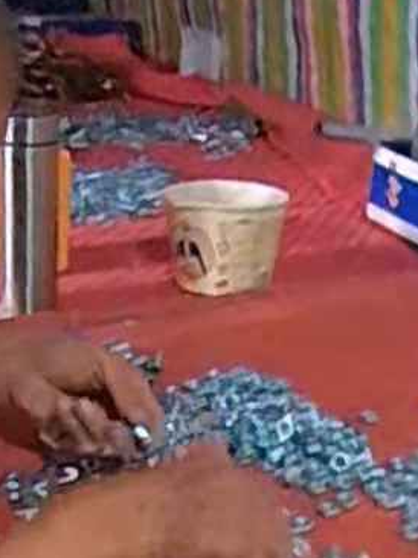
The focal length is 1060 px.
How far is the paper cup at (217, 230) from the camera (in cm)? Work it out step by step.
Edges: (161, 201), (288, 201)
Real span ~ 15.3 cm
Apparent span = 288 - 161 = 127 px
Depth = focal length * real span / apparent span = 1060 * 15.3 / 127 = 127.7 cm
